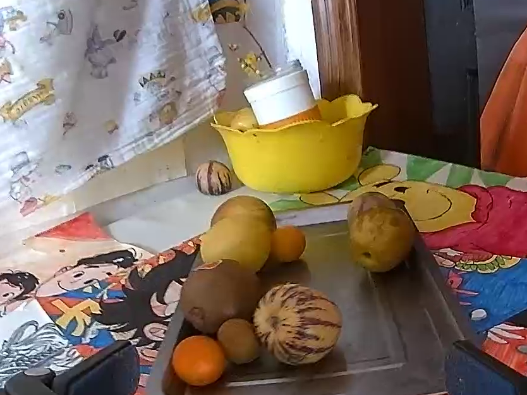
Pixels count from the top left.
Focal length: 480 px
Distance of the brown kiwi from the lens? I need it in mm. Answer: 317mm
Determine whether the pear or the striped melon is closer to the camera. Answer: the striped melon
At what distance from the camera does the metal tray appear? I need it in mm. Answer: 311mm
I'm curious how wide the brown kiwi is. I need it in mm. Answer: 59mm
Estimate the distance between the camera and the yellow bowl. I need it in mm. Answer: 541mm
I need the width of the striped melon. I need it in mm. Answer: 53mm
